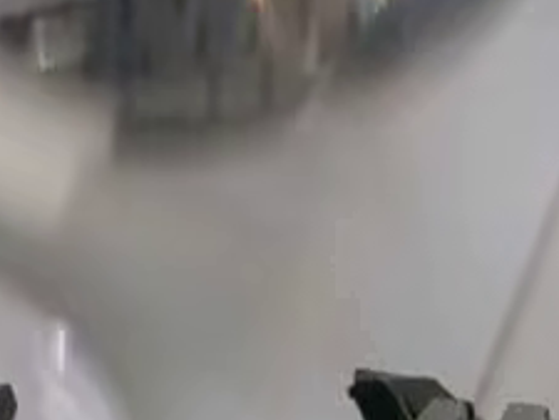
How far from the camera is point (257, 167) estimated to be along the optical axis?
1.696 feet

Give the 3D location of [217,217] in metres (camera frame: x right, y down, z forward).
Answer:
(-0.040, 0.005, 0.510)

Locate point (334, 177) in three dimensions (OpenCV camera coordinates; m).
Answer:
(0.032, -0.021, 0.535)

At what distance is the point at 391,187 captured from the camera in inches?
21.64

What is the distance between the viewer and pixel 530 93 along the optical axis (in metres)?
0.557

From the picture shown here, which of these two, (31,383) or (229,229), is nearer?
(31,383)

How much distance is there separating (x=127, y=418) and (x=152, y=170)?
0.480ft

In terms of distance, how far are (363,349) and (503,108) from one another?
178 millimetres

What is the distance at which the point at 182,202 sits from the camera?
0.502m

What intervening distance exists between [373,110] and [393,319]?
13.5cm

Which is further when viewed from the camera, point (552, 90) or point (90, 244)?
point (552, 90)

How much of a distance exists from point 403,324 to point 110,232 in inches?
7.96

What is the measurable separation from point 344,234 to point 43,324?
20.1cm

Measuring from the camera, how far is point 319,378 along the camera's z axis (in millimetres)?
536

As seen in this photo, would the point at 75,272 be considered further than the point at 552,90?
No

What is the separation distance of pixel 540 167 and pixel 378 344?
156mm

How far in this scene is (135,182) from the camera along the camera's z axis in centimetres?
49.1

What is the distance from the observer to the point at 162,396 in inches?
19.06

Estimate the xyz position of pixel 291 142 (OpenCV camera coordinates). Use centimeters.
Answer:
(0.6, -4.2, 52.1)

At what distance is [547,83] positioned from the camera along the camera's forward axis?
55.9cm

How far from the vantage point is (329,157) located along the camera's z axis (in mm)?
533
